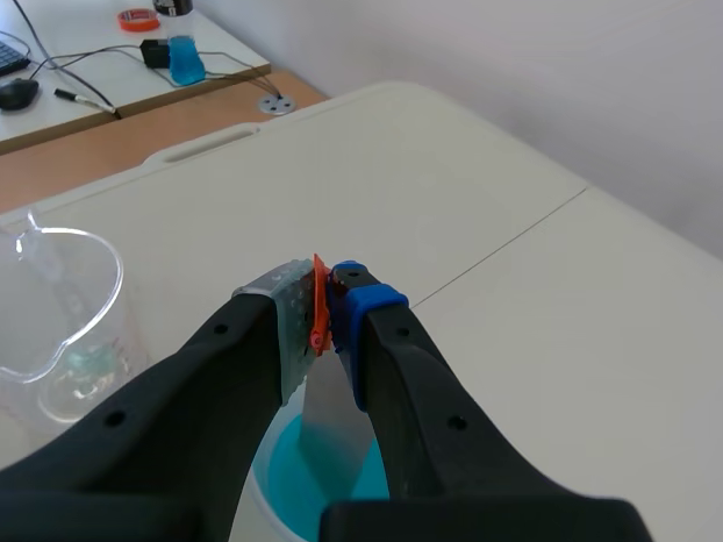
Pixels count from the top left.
Q: The thin orange handle seen at (319, 297) and the spot at (109, 407): which of them is farther from the lens? Use a full sentence.
A: As for the thin orange handle seen at (319, 297) and the spot at (109, 407), the farther away is the thin orange handle seen at (319, 297).
Q: I'm trying to figure out if the spot at (143, 95) or the spot at (571, 195) is closer to the camera. Which? Use a full sentence.
A: Depth-wise, of the spot at (143, 95) and the spot at (571, 195), the nearer is the spot at (571, 195).
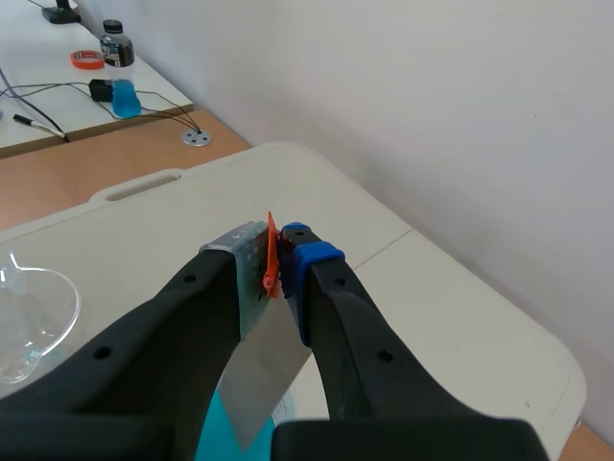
Q: The orange handle seen at (270, 252) and the spot at (234, 137): which of them is farther from the lens? Use a full sentence.
A: As for the orange handle seen at (270, 252) and the spot at (234, 137), the farther away is the spot at (234, 137).
Q: I'm trying to figure out if the spot at (234, 56) or the spot at (573, 191) is closer to the camera. Which? Use a full sentence.
A: Depth-wise, of the spot at (234, 56) and the spot at (573, 191), the nearer is the spot at (573, 191).
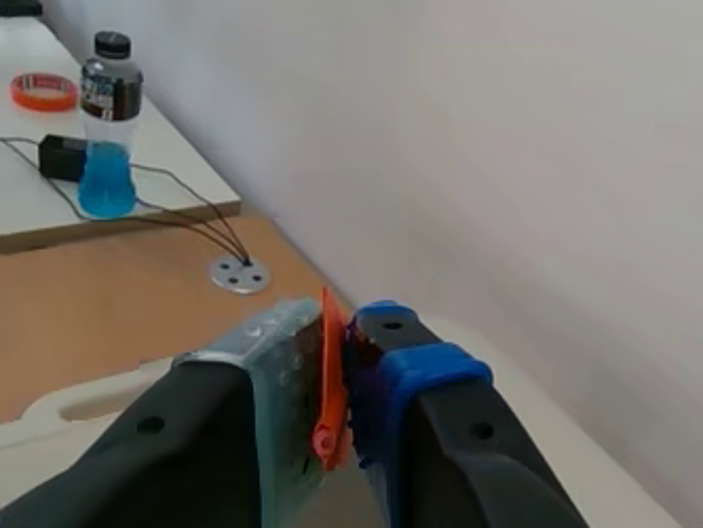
Q: The spot at (286, 174) and the orange handle seen at (330, 379): which of them is farther from the lens? Use a full sentence.
A: As for the spot at (286, 174) and the orange handle seen at (330, 379), the farther away is the spot at (286, 174).
Q: I'm trying to figure out if the spot at (644, 389) or the spot at (454, 379) is closer to the camera. Which? Use a full sentence.
A: Depth-wise, of the spot at (644, 389) and the spot at (454, 379), the nearer is the spot at (454, 379).
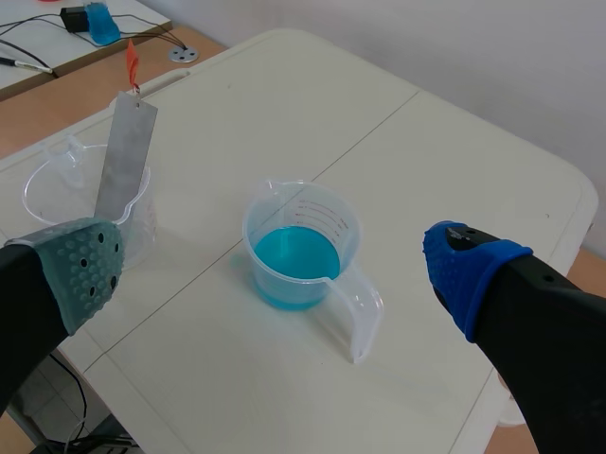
Q: The spot at (160, 124) and the spot at (167, 254): which of them is farther from the lens? Use a full sentence.
A: As for the spot at (160, 124) and the spot at (167, 254), the farther away is the spot at (160, 124).
Q: I'm trying to figure out if the spot at (71, 71) or the spot at (416, 425) is closer to the camera. Which? Use a full sentence.
A: Depth-wise, of the spot at (71, 71) and the spot at (416, 425), the nearer is the spot at (416, 425).
